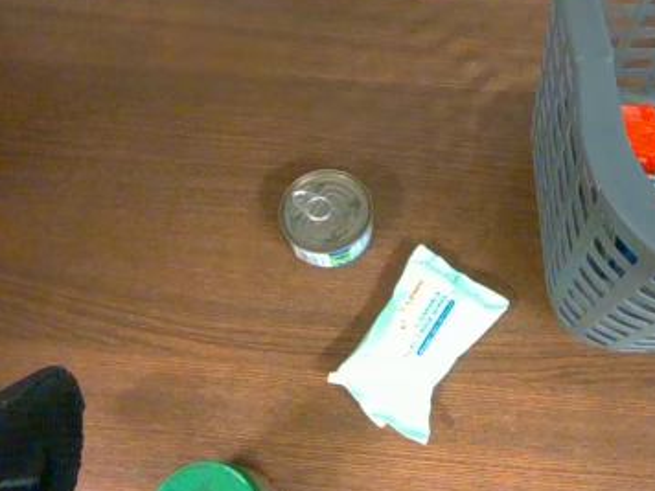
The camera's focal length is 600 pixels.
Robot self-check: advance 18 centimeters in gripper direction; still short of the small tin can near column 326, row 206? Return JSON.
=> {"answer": true}
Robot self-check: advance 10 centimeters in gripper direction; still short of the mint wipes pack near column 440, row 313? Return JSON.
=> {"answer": true}
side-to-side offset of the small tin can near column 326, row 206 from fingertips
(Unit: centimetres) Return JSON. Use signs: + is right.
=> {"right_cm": -6.9}
